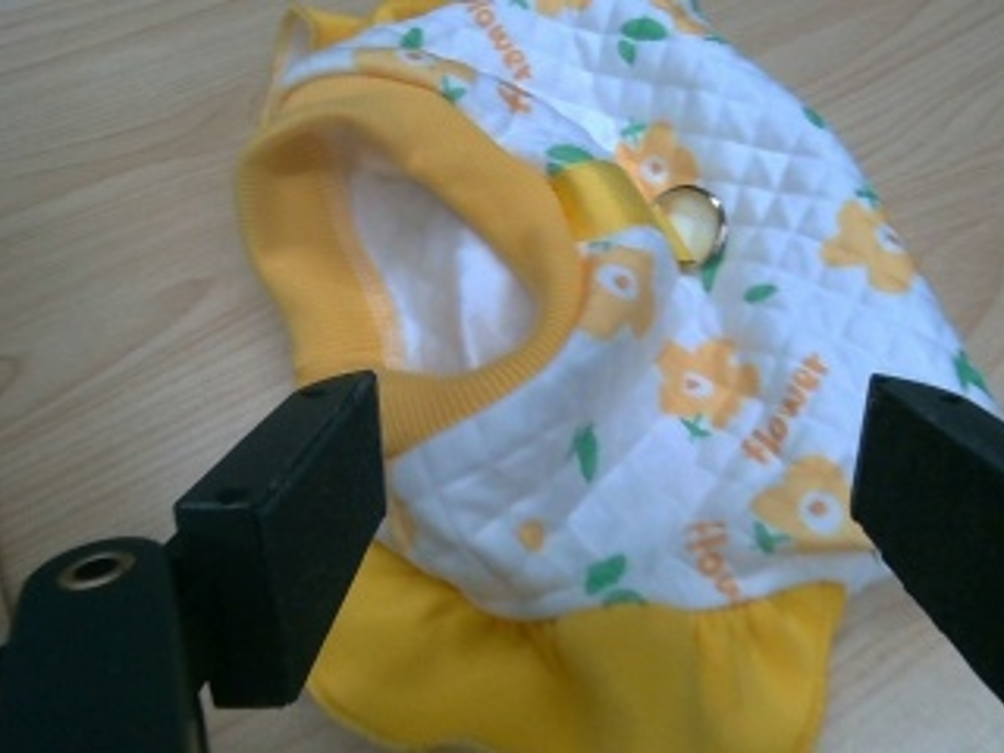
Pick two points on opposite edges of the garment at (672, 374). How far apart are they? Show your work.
True size ~ 16.0 cm
Endpoints: (299, 374), (977, 374)
Size in pixels = 977 - 299 = 678 px
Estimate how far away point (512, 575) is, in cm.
13.1
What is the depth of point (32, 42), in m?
0.226
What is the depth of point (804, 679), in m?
0.138
